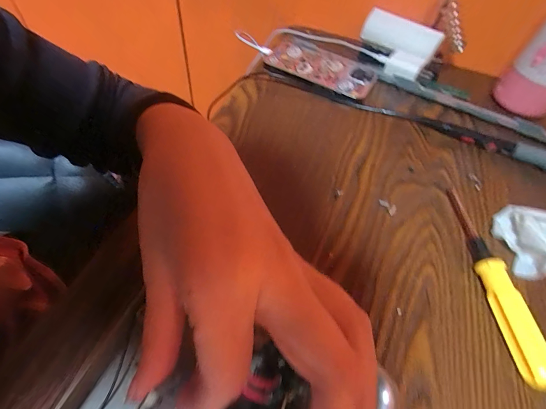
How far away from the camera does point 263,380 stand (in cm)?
14.0

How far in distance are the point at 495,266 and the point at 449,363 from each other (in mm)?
80

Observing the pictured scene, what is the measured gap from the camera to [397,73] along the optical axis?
362mm

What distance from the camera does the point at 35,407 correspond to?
15.5 centimetres

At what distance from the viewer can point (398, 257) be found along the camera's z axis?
0.231 meters

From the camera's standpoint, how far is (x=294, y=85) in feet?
1.197

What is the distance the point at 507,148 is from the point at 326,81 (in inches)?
8.38

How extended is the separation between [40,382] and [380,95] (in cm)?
40.2

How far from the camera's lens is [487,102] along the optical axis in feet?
1.233

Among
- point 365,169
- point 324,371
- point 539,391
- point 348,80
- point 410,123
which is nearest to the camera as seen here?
point 324,371

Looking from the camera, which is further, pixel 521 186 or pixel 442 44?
pixel 442 44

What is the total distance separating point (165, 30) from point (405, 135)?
1.979 feet

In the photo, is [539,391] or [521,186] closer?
[539,391]

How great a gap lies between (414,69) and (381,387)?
345 millimetres

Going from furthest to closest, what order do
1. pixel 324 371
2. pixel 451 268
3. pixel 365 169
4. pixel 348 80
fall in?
pixel 348 80 → pixel 365 169 → pixel 451 268 → pixel 324 371

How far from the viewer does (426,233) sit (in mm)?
247

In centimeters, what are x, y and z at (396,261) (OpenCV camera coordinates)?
(10.0, 4.6, 22.9)

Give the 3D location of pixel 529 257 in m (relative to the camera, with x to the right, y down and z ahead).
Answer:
(0.207, 0.043, 0.230)

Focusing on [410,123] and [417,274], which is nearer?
[417,274]

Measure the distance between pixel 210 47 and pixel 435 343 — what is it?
26.49 inches

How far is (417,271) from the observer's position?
226 mm

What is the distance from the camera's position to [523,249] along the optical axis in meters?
0.232

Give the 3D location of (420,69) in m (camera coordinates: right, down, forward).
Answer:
(0.174, -0.160, 0.337)
